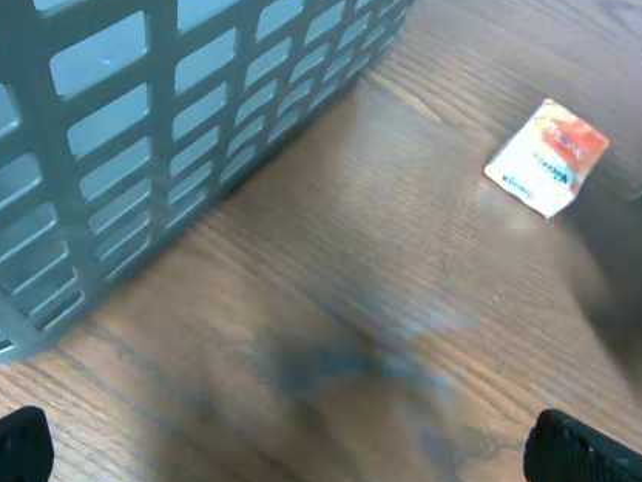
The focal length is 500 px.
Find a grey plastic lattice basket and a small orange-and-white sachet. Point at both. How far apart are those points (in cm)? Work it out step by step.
Grey plastic lattice basket: at (99, 153), depth ≈ 14.5 cm
Small orange-and-white sachet: at (545, 155), depth ≈ 32.4 cm
Offset across the image ≈ 22.6 cm
Depth offset = 32.4 − 14.5 = 17.9 cm
Total distance = √(offset across the image² + depth offset²) = √(22.6² + 17.9²) = 28.8 cm
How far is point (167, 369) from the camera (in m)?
0.247
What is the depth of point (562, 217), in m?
0.337
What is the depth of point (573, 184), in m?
0.320
